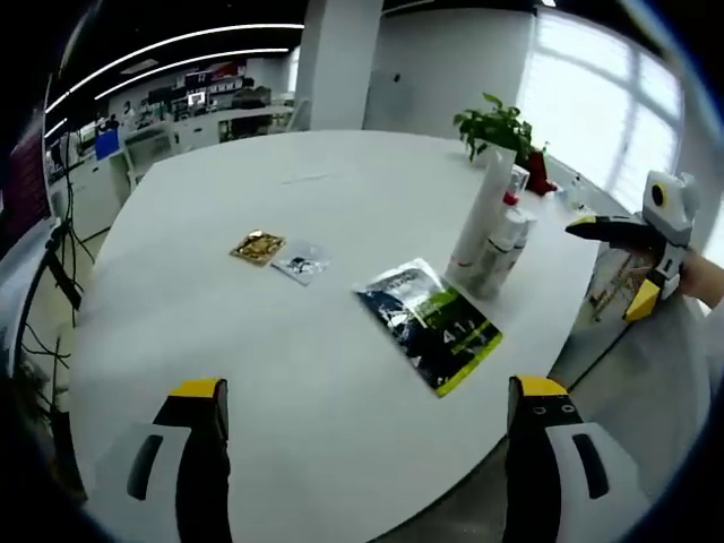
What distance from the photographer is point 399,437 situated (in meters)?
0.165

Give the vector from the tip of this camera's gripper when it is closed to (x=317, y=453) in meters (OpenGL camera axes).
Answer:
(-0.037, -0.093, -0.022)

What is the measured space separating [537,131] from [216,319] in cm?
268.5

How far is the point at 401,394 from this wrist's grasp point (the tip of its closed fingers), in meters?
0.099

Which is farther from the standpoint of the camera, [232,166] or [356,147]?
[356,147]

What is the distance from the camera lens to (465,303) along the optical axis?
285mm

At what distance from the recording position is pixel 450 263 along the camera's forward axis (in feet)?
1.010

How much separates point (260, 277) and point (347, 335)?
0.432 ft

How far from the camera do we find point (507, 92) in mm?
1629

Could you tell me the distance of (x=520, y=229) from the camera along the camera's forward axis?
0.230 metres

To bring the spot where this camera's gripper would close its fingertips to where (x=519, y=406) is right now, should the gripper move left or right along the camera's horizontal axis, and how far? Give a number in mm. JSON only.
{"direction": "right", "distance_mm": 66}

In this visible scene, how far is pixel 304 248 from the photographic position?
327 mm

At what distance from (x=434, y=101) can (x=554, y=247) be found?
2.793m

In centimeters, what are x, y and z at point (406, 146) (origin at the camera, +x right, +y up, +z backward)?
(16.9, 53.6, -92.6)

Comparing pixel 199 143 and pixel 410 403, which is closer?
pixel 410 403

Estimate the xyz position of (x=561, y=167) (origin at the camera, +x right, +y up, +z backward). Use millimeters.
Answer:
(1776, 943, -1499)

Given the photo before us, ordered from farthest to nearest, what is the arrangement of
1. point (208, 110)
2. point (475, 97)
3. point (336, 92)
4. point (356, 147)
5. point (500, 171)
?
point (208, 110) > point (336, 92) > point (475, 97) > point (356, 147) > point (500, 171)

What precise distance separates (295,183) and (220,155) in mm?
423

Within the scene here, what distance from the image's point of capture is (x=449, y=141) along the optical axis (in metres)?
1.292

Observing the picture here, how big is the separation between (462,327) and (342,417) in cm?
16.6

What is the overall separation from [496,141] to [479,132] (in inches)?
3.66

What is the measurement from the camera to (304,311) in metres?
0.250

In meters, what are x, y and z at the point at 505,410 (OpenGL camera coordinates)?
(0.140, -0.141, -0.184)

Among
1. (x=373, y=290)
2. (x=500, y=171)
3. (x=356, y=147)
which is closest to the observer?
(x=500, y=171)

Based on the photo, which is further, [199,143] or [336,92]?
[336,92]

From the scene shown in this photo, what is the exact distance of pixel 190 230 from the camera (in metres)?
0.326

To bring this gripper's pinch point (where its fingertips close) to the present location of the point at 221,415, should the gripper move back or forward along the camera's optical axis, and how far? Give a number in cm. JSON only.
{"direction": "back", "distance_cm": 5.1}
